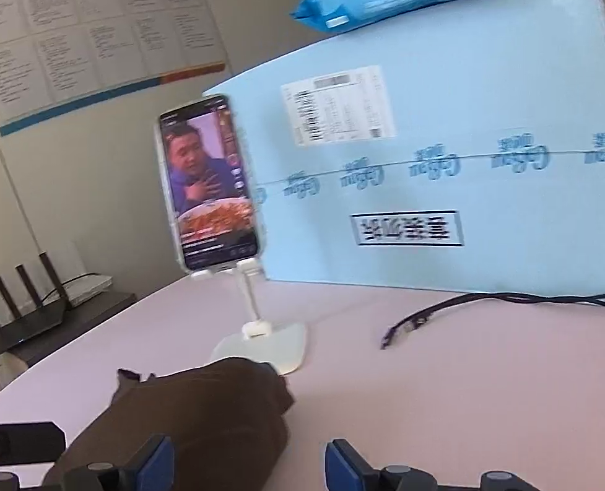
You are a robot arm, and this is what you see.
- Estimate, in the real 3D scene, the distance from the spot at pixel (135, 140) to the spot at pixel (529, 90). Answer in mm. Reply in plain English.
- My estimate is 1727 millimetres.
- Which is nearer in depth, the spot at pixel (270, 37) or the spot at pixel (210, 197)? Reply in plain English.
- The spot at pixel (210, 197) is closest.
- Which one is closer to the lens, the spot at pixel (412, 433) or the spot at pixel (452, 214), in this image? Reply in plain English.
- The spot at pixel (412, 433) is nearer.
- Estimate, in the real 3D scene, the distance from the spot at pixel (210, 197) to the spot at pixel (412, 433). Answer in mm. Reply in plain English.
- roughly 265 millimetres
- I'd like the distance from the camera to the spot at pixel (420, 25). Answer in mm. Reply in plain English.
- Maybe 375 millimetres.
- Of the spot at pixel (135, 140) and the spot at pixel (529, 90), which sits deeper in the scene? Reply in plain English.
- The spot at pixel (135, 140) is the farther one.
